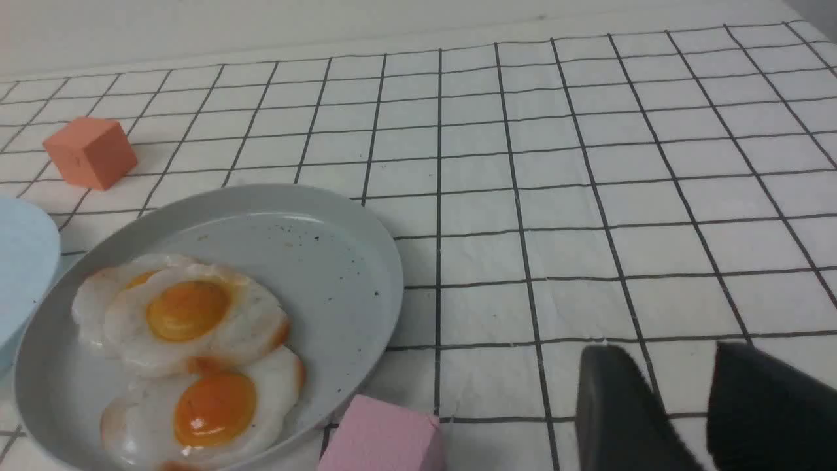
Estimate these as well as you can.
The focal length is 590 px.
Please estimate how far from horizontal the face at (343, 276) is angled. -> About 1°.
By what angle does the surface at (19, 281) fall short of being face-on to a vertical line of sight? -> About 1°.
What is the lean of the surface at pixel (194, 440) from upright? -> About 70°.
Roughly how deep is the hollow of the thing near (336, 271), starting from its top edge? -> About 1.6 centimeters.
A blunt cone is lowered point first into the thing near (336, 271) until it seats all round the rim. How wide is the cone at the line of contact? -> About 17.4 centimeters.
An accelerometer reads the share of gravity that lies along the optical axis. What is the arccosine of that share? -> About 48°.
